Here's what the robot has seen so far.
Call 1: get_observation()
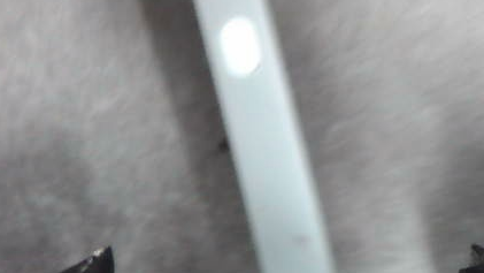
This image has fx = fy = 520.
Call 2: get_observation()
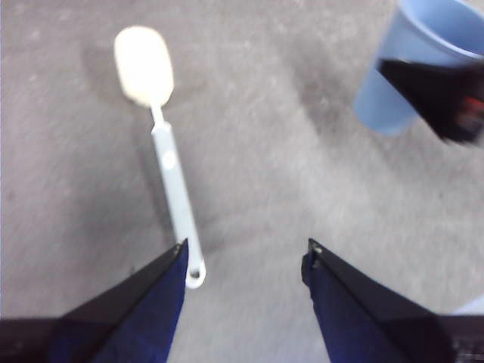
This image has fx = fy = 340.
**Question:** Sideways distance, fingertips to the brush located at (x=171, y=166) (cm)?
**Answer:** left 7.5

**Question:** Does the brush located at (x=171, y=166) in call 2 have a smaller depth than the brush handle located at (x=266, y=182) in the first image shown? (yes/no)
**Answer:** no

